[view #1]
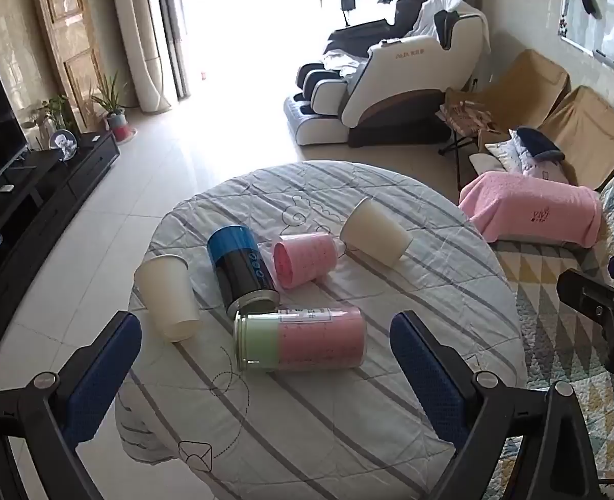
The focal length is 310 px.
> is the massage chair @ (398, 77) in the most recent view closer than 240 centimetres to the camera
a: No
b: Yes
b
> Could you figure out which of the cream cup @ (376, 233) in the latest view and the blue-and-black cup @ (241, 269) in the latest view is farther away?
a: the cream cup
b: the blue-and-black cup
a
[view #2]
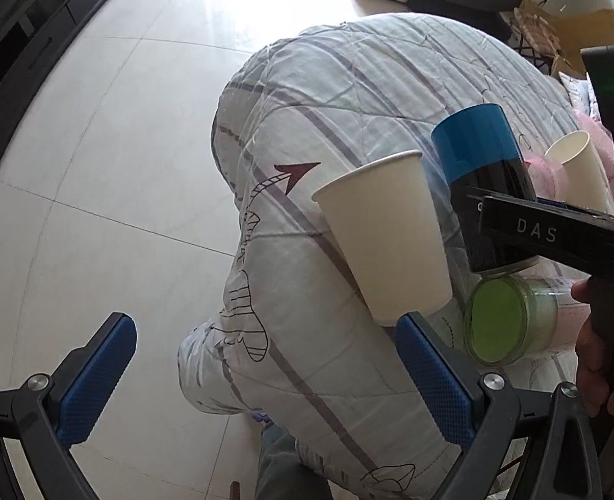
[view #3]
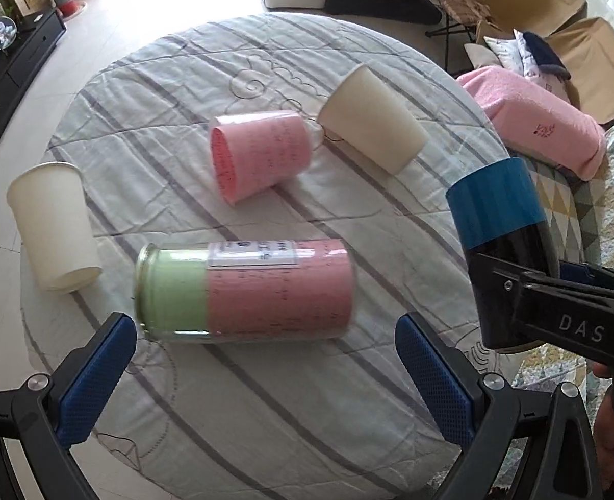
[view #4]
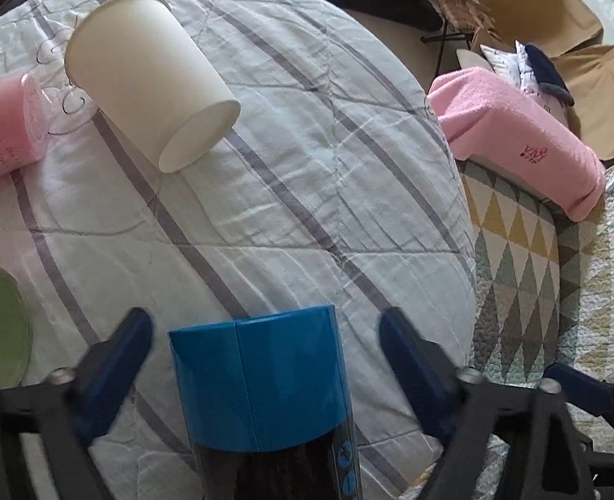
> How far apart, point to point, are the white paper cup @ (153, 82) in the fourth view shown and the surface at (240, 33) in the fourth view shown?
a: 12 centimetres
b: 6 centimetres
a
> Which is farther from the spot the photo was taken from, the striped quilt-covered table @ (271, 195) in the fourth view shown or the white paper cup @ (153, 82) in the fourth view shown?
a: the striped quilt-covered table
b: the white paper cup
a
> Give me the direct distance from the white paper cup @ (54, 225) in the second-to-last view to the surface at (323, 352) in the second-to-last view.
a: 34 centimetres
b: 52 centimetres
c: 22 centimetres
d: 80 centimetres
c
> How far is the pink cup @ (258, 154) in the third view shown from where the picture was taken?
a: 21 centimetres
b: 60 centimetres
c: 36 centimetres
a
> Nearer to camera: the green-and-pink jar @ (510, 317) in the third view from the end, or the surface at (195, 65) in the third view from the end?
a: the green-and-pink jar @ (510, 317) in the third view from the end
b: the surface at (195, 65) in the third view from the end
a
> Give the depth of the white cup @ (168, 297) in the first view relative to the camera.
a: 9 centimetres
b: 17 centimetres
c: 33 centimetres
c
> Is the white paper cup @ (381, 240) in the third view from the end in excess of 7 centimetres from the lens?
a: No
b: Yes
b
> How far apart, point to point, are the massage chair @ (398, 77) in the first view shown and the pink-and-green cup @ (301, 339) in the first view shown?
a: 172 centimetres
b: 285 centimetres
a
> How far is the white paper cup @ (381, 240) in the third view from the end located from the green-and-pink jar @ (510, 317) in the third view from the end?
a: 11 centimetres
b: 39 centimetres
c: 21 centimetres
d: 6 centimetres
a
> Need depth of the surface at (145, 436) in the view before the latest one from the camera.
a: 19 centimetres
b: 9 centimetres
a
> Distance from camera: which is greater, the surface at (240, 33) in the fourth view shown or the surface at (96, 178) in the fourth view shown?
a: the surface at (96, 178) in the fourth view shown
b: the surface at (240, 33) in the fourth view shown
b
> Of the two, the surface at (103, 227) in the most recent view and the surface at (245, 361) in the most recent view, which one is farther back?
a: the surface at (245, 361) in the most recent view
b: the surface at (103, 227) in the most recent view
b
